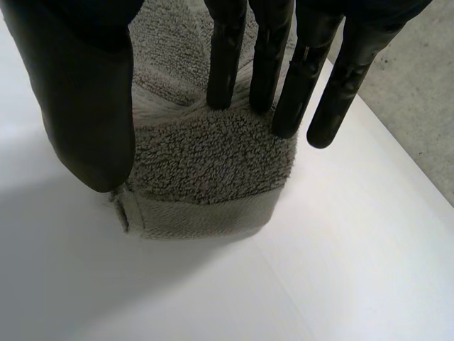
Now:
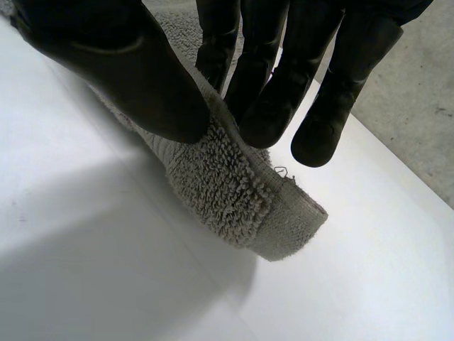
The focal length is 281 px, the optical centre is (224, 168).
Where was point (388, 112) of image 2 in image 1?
[420, 126]
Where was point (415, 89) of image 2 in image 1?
[452, 107]
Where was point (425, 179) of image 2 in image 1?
[448, 197]
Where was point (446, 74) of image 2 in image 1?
out of view
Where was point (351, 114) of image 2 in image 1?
[382, 124]
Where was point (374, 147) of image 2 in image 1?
[401, 159]
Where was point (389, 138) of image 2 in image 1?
[418, 153]
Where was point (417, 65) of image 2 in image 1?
out of view
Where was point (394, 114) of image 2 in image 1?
[427, 129]
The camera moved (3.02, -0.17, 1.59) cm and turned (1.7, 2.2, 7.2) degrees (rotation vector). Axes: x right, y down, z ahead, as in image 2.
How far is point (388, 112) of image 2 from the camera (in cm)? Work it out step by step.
Same point in image 1: (420, 126)
Lens distortion: small
With the camera's turn undone = (420, 126) rotated by (-1.7, -2.2, -7.2) degrees = (397, 113)
Parallax in x = 397 - 388 = 9 px, too small to triangulate
Estimated depth ~ 54.4 cm
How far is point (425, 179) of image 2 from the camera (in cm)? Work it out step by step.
Same point in image 1: (448, 197)
Lens distortion: small
With the camera's turn undone = (448, 197) rotated by (-1.7, -2.2, -7.2) degrees = (434, 178)
Parallax in x = 434 - 425 = 9 px, too small to triangulate
Estimated depth ~ 53.5 cm
